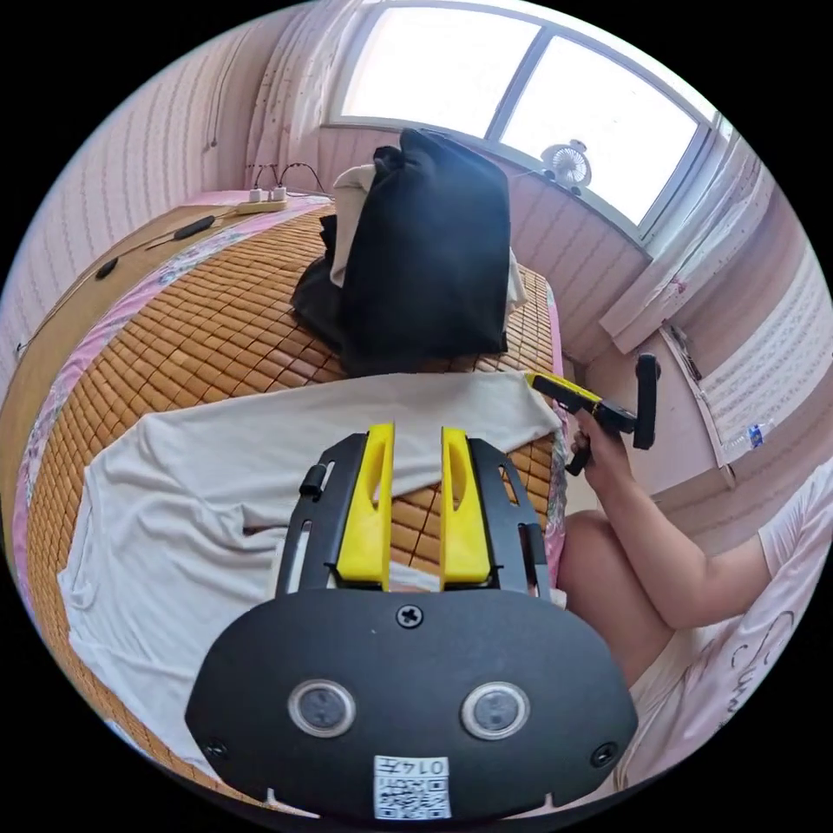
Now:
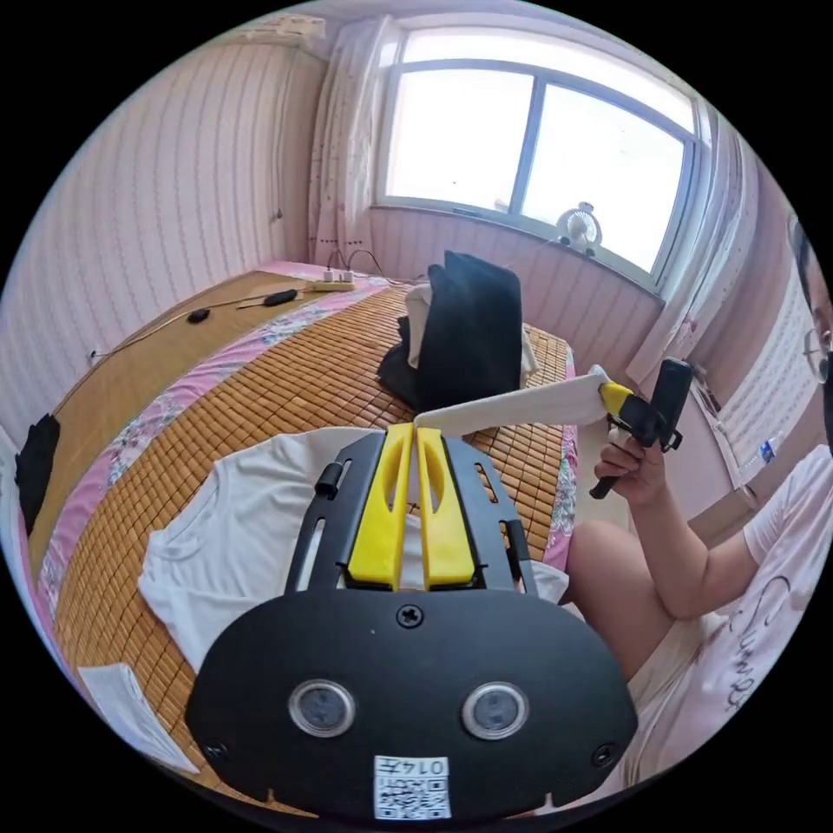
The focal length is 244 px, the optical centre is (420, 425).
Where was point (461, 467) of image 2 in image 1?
moved
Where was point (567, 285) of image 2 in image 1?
[545, 221]
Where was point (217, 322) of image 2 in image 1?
[121, 271]
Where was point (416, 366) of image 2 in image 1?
[341, 283]
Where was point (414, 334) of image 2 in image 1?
[341, 237]
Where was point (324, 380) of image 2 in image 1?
[216, 320]
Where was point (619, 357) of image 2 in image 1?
[594, 305]
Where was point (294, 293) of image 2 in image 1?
[212, 220]
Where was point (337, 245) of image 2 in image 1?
[277, 170]
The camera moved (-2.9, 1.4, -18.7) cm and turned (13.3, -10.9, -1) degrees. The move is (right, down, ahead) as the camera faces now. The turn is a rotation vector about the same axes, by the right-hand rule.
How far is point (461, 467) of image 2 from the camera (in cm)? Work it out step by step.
Same point in image 1: it moved, so can't triangulate
Depth by eye ≈ 9.5 cm
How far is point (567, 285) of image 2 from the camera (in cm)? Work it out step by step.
Same point in image 1: (545, 221)
Lens distortion: too large to triangulate
Depth by eye ≈ 115.0 cm
